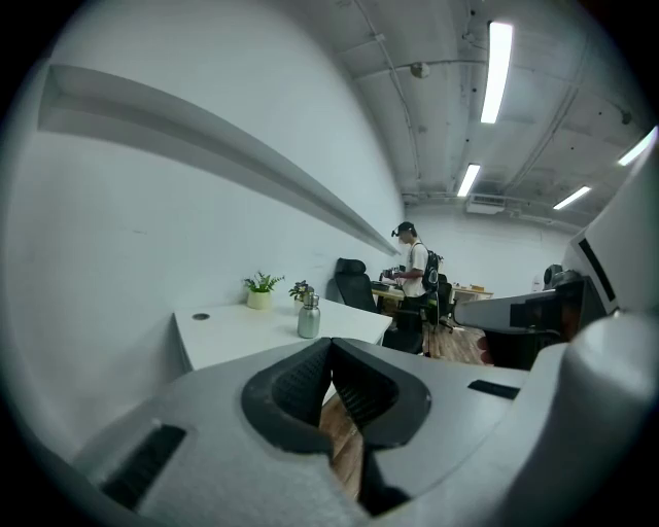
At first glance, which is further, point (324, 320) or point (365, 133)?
point (365, 133)

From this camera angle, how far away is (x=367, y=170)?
4.887 ft

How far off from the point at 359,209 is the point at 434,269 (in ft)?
3.291

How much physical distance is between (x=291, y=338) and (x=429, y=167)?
375.2 centimetres

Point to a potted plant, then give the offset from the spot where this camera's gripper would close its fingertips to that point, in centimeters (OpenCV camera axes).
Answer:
[259,293], offset (-32.4, 9.3, 55.7)

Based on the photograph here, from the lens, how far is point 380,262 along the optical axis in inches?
109.16

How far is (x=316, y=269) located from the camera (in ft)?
3.931

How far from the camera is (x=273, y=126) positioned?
1.755 feet

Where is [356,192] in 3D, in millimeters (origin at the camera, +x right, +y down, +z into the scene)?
(248, -621, 1318)

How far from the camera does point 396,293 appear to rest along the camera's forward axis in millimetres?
1714

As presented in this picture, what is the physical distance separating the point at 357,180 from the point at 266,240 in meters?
1.008

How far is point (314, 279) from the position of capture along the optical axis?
1.190m

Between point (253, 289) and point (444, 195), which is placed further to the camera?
point (444, 195)

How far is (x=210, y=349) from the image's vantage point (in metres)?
0.317

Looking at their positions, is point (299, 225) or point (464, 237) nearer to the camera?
point (299, 225)

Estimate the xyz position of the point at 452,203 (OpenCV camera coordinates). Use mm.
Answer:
(3484, -1661, 3563)

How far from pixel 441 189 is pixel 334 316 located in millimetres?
4311

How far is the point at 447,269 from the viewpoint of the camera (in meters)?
3.667
